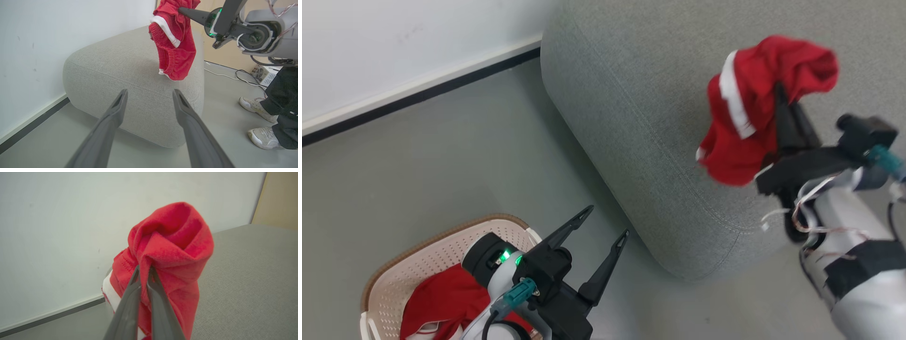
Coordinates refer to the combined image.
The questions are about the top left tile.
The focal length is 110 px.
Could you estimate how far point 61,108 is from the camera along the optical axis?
58.8 centimetres

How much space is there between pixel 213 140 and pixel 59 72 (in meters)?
0.670

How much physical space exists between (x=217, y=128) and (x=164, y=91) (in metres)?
0.521

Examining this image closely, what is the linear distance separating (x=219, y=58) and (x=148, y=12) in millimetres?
981

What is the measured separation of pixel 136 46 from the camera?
503 millimetres

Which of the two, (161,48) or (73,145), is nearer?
(161,48)

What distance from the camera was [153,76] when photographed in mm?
371

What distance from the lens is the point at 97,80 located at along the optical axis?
0.378m

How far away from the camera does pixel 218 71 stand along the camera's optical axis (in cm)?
124.8

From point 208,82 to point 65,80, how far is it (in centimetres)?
106.7

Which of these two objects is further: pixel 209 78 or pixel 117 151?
pixel 209 78

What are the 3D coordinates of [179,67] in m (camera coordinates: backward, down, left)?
(-0.296, -0.057, -0.079)

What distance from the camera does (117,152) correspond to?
0.481m

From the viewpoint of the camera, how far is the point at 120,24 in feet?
2.737

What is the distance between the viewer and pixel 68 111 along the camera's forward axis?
1.927 ft

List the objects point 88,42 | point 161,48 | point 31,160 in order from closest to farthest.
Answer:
point 161,48
point 31,160
point 88,42

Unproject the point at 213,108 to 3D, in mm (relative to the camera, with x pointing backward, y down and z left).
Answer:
(-784, 135, -454)

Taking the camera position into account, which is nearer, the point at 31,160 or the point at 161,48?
the point at 161,48

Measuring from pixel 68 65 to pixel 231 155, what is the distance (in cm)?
83.3

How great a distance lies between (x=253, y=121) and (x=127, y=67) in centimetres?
90.2

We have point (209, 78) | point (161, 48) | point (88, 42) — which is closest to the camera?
point (161, 48)

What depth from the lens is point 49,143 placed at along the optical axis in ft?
1.495

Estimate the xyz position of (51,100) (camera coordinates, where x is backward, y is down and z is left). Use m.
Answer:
(-0.531, 0.060, 0.484)
